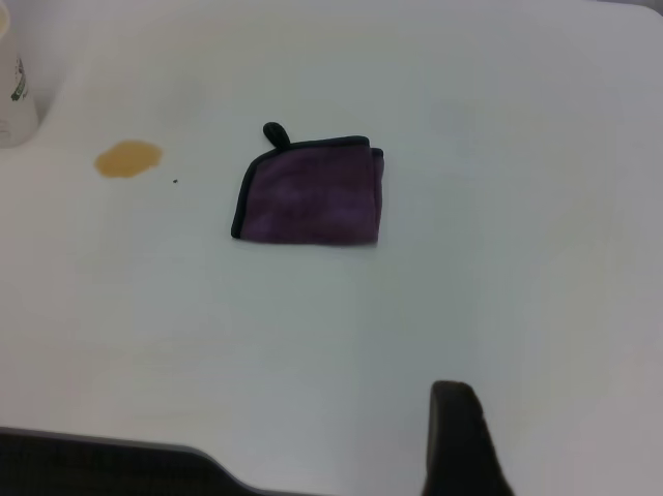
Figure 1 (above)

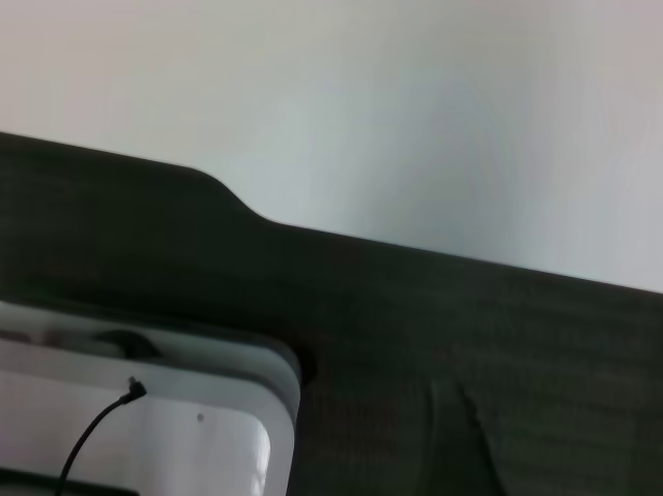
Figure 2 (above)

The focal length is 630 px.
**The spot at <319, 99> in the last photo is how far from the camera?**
The depth of the spot at <319, 99> in the last photo is 0.416 m.

